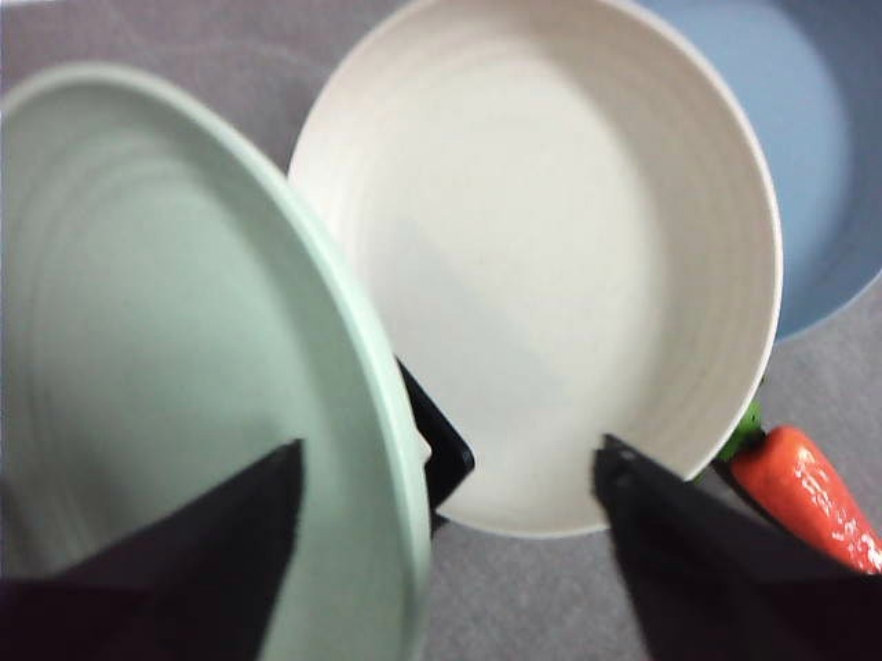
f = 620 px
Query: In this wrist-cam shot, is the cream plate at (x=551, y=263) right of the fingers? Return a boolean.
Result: true
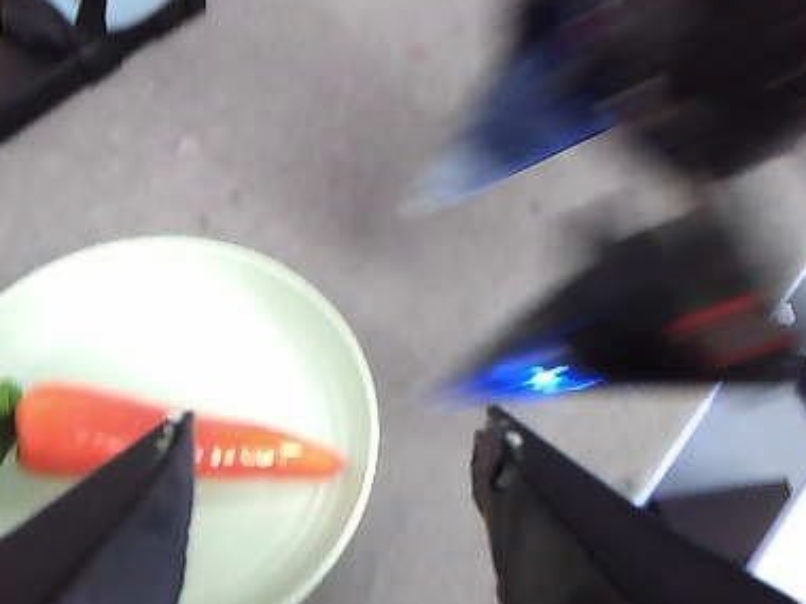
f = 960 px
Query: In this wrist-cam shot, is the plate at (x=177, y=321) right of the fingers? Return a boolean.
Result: false
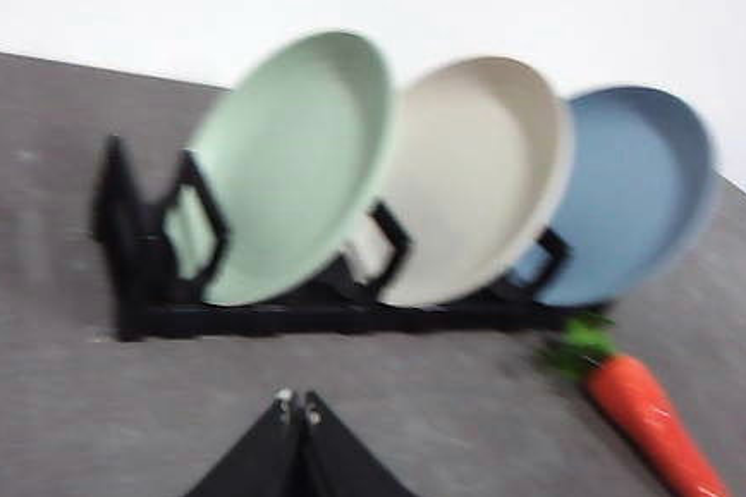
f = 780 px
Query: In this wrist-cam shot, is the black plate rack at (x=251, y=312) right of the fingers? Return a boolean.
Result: false
